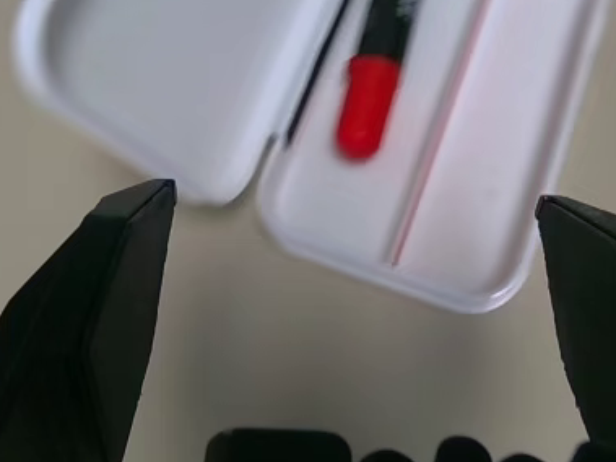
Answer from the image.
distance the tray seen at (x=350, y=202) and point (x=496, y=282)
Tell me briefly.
I get 0.052 m.
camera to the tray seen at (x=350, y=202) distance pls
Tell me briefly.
Around 0.209 m.
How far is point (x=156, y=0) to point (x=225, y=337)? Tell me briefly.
Best guess: 0.102 m.
